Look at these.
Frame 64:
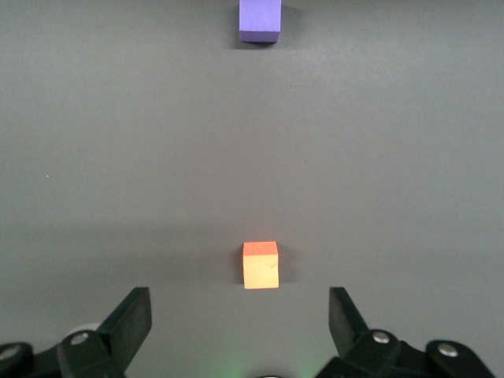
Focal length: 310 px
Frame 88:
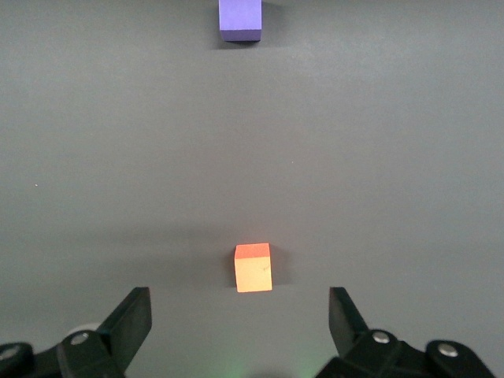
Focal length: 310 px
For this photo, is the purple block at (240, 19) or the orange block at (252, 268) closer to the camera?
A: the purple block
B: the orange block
A
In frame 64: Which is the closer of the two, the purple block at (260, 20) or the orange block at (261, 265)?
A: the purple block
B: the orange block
A
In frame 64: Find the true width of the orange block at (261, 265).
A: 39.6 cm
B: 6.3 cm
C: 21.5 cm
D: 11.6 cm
B
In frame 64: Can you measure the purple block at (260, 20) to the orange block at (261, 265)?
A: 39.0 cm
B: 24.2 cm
A
